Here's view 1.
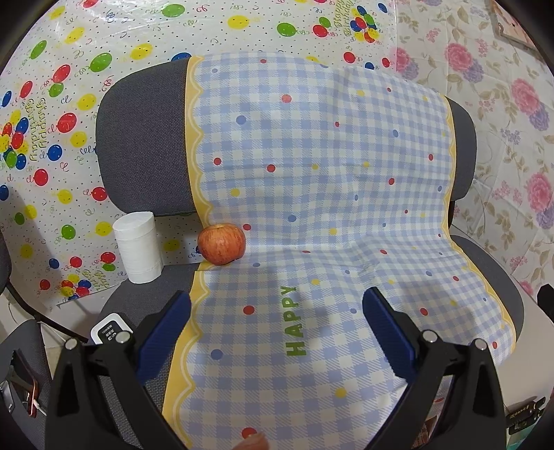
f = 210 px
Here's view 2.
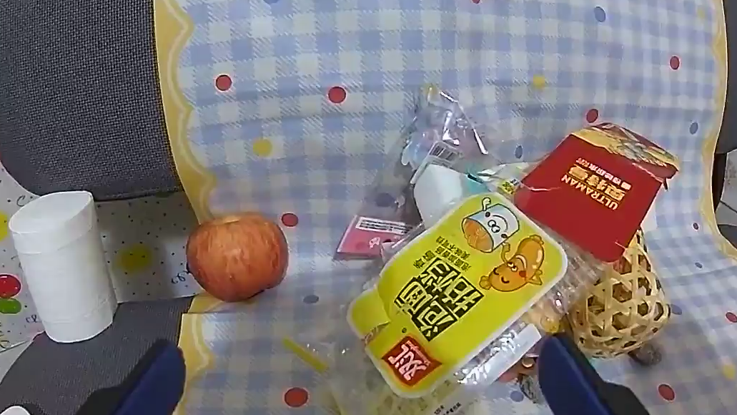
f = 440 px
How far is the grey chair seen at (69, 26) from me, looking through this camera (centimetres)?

The estimated depth of the grey chair seen at (69, 26) from the camera is 26 cm.

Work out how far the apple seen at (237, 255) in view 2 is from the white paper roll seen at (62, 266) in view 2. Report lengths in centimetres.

The apple seen at (237, 255) in view 2 and the white paper roll seen at (62, 266) in view 2 sit about 14 cm from each other.

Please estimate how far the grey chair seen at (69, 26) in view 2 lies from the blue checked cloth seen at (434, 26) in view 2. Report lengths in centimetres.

The Euclidean distance from the grey chair seen at (69, 26) in view 2 to the blue checked cloth seen at (434, 26) in view 2 measures 28 cm.

